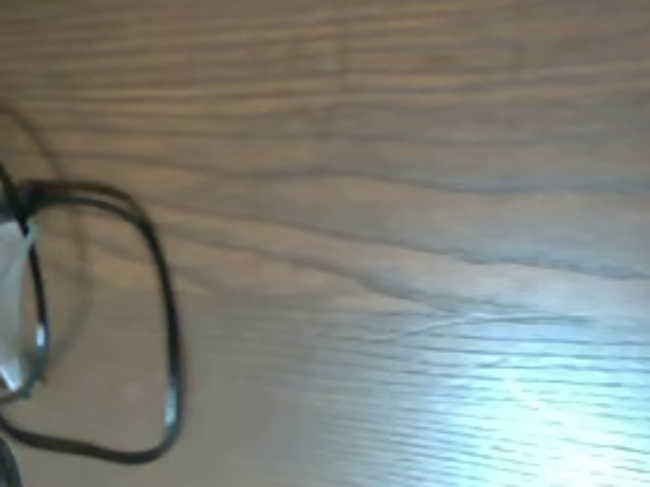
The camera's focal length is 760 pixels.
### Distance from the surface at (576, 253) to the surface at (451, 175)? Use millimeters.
52 millimeters.

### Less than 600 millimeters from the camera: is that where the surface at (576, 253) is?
Yes.

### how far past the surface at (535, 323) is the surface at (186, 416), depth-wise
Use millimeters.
99 millimeters.

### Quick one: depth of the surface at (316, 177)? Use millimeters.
296 millimeters.

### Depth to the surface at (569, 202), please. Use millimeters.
248 millimeters.

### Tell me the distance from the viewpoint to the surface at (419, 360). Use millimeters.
293 millimeters.

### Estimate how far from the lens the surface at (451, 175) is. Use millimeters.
267 millimeters.

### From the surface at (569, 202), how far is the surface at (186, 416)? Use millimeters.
210 millimeters.

